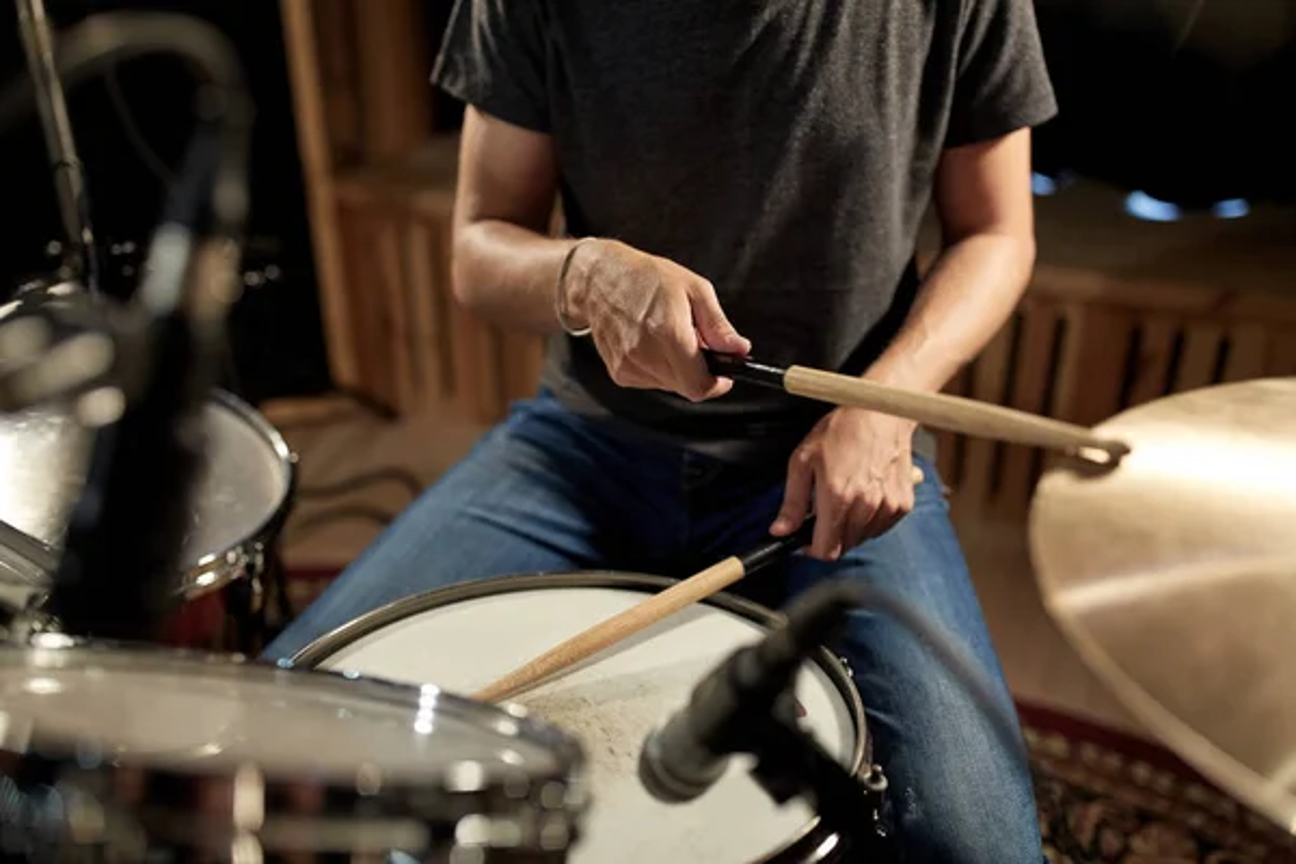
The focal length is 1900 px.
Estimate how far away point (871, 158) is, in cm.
155.0
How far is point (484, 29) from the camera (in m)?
1.597
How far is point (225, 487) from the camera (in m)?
1.612
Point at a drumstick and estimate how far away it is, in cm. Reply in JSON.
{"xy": [916, 405], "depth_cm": 129.0}
